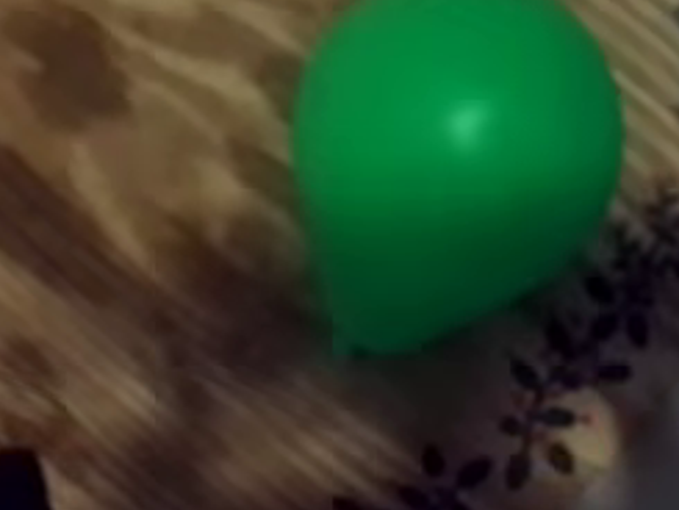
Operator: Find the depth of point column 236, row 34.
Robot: Roughly 27.0 cm.
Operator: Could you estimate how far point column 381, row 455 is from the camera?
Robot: Roughly 27.5 cm.
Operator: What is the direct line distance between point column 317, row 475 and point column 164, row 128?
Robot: Roughly 9.9 cm.
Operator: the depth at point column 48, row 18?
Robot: Roughly 27.8 cm.
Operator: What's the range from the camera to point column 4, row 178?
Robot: Roughly 28.7 cm.
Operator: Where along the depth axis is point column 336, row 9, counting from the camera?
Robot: Roughly 26.4 cm.
